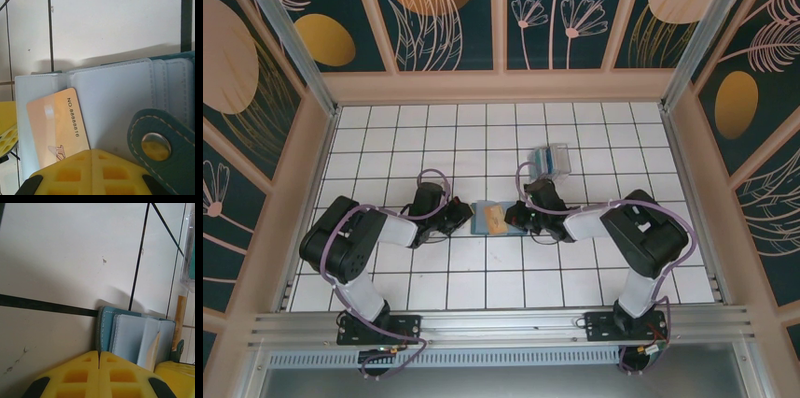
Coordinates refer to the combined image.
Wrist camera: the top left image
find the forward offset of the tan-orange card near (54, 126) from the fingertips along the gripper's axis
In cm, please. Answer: About 2.3 centimetres
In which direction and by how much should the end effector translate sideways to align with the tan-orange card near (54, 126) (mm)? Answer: Left 26 millimetres
